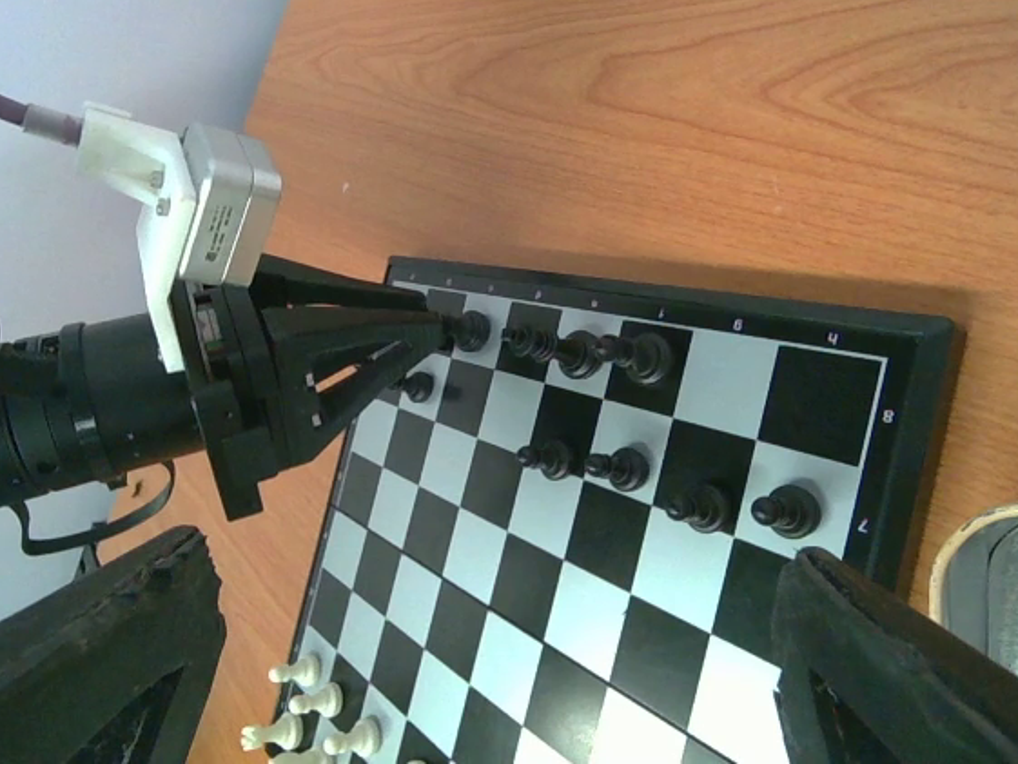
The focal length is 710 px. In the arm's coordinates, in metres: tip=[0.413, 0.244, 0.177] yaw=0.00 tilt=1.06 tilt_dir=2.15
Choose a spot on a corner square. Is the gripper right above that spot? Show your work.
Corner square: pixel (822, 392)
Spot straight below the gripper: (887, 567)
Error right in the image ≈ -0.009 m
Error up in the image ≈ 0.050 m
Image right, in the arm's axes = (cos(yaw), sin(yaw)) = (cos(0.00), sin(0.00)) = (1.000, 0.000)
Image up, in the arm's axes = (-sin(yaw), cos(yaw)) = (0.000, 1.000)
Move = error right × image right + error up × image up = -0.009 × (1.000, 0.000) + 0.050 × (0.000, 1.000) = (-0.009, 0.050) m
New position = tip + move = (0.413, 0.244) + (-0.009, 0.050) = (0.404, 0.294) m
Length of the move = √((-0.009)² + 0.050²) = 0.051 m
Lined up (within 0.02 m)? 0.051 ≥ 0.02, so no
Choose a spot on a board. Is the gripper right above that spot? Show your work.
Board: pixel (519, 617)
Spot straight below the gripper: (887, 567)
Error right in the image ≈ -0.138 m
Error up in the image ≈ -0.018 m
Image right, in the arm's axes = (cos(yaw), sin(yaw)) = (cos(0.00), sin(0.00)) = (1.000, 0.000)
Image up, in the arm's axes = (-sin(yaw), cos(yaw)) = (0.000, 1.000)
Move = error right × image right + error up × image up = -0.138 × (1.000, 0.000) + (-0.018) × (0.000, 1.000) = (-0.138, -0.018) m
New position = tip + move = (0.413, 0.244) + (-0.138, -0.018) = (0.275, 0.226) m
Length of the move = √((-0.138)² + (-0.018)²) = 0.139 m
Lined up (within 0.02 m)? 0.139 ≥ 0.02, so no
